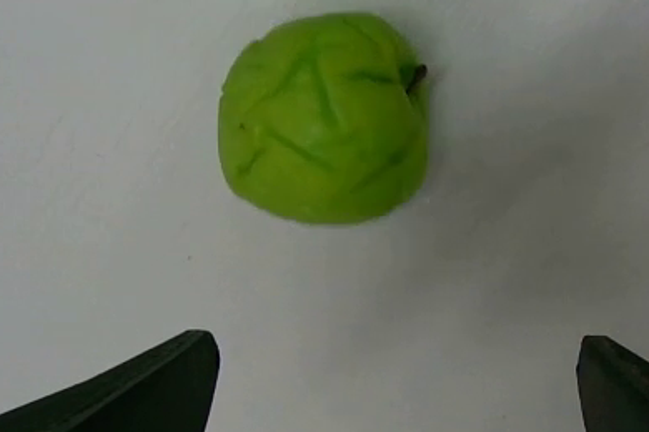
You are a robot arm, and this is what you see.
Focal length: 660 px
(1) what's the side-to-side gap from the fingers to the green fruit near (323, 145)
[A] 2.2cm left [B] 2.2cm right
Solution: [A]
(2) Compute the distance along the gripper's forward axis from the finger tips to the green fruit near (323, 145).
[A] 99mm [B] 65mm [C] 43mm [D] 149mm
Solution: [B]
